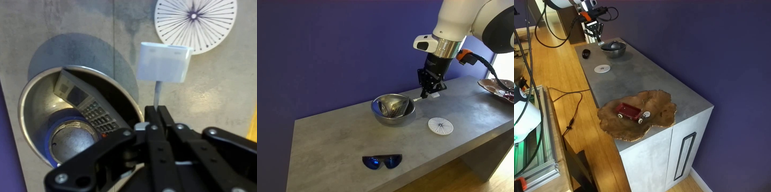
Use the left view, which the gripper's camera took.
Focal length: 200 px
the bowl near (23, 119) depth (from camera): 0.295 metres
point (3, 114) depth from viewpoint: 0.397 metres
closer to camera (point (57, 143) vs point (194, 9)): point (194, 9)
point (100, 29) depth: 0.300 metres
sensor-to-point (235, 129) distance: 0.326 metres
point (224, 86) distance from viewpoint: 0.303 metres
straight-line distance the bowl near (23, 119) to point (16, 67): 0.113 metres
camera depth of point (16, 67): 0.349 metres
